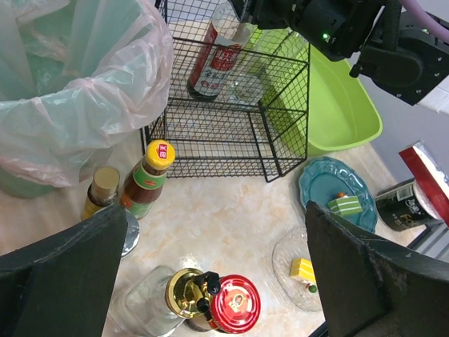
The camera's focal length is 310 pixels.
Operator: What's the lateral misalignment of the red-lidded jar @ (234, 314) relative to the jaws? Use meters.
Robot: 0.024 m right
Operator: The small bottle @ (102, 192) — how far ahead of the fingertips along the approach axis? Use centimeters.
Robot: 12.9 cm
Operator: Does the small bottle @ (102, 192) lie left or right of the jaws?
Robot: left
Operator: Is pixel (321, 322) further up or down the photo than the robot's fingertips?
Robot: down
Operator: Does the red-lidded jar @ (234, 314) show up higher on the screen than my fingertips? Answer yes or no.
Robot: no
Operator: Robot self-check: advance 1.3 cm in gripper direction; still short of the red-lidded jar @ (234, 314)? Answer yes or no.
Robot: yes
